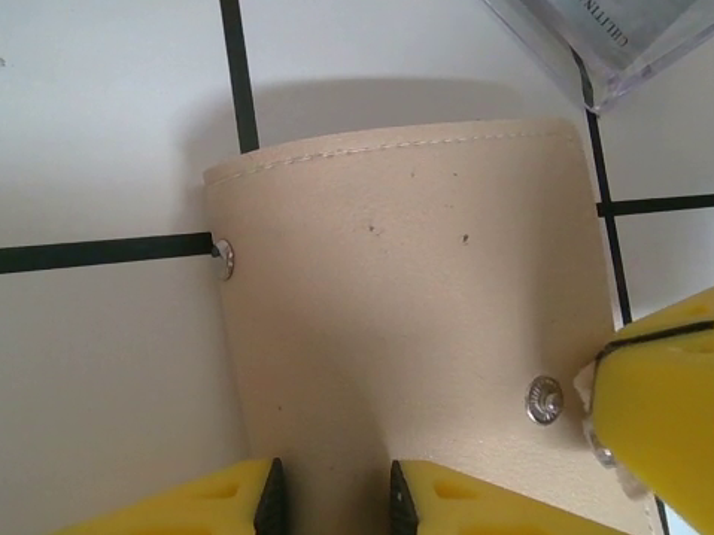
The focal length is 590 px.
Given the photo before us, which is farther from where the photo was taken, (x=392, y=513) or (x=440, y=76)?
(x=440, y=76)

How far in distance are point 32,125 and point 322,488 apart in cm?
7.4

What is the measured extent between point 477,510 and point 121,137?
0.264 ft

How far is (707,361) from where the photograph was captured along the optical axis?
0.080 m

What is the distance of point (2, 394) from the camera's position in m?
0.086

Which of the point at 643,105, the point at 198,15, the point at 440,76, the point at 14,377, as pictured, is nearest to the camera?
the point at 14,377

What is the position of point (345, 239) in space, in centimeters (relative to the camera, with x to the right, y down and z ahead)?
(-0.2, -0.4, 9.3)

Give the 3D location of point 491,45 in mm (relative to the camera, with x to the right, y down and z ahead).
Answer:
(33, -55, 147)

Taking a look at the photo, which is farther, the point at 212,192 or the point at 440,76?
the point at 440,76

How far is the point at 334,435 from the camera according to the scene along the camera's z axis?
0.092 metres

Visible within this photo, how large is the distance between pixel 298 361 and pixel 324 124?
0.052m

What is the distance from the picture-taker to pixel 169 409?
98 millimetres

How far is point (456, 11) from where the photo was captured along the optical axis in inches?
5.61

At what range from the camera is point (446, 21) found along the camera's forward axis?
140mm

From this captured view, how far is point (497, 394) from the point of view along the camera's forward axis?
10.2 centimetres

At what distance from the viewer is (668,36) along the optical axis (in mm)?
151

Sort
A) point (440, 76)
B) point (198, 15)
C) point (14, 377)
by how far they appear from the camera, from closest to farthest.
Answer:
1. point (14, 377)
2. point (198, 15)
3. point (440, 76)

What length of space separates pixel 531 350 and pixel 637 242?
79 millimetres

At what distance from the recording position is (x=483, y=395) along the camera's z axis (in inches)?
3.98

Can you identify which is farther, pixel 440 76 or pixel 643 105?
pixel 643 105

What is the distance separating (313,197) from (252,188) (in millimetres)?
10

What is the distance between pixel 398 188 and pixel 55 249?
0.184 feet

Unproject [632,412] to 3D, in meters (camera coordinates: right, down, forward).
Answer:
(0.041, 0.022, 0.090)
